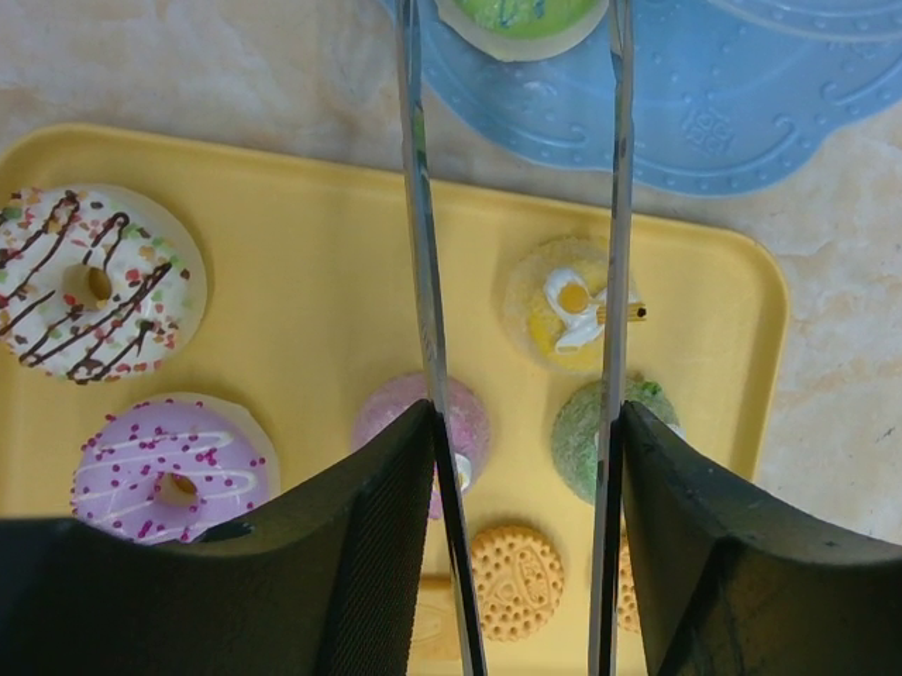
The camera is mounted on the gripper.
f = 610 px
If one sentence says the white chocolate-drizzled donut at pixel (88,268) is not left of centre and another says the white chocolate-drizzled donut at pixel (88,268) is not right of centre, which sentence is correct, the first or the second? the second
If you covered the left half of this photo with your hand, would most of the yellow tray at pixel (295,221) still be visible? no
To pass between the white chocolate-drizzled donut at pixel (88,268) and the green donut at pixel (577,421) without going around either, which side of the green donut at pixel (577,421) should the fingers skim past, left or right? left
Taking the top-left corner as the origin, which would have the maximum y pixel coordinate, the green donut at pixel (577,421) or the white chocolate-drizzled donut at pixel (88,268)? the green donut
